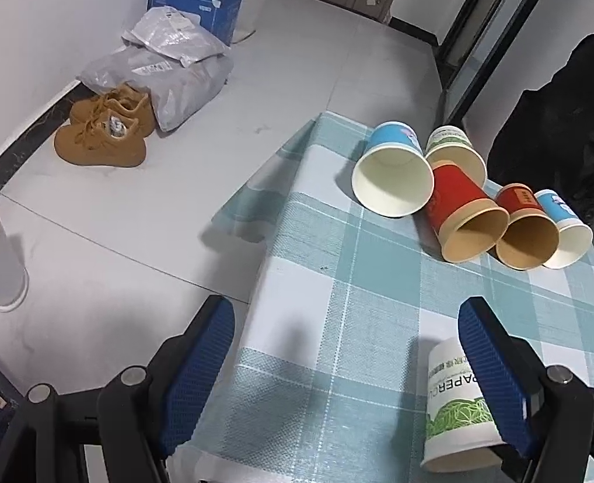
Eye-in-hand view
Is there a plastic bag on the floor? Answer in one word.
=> Yes
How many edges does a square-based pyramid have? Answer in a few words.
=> Eight edges
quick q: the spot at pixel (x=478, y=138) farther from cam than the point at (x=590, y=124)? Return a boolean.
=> True
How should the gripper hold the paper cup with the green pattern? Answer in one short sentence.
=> Grip it gently by its sides so the paper doesn't crush.
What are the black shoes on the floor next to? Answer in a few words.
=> The shoes are brown, beside plastic bags.
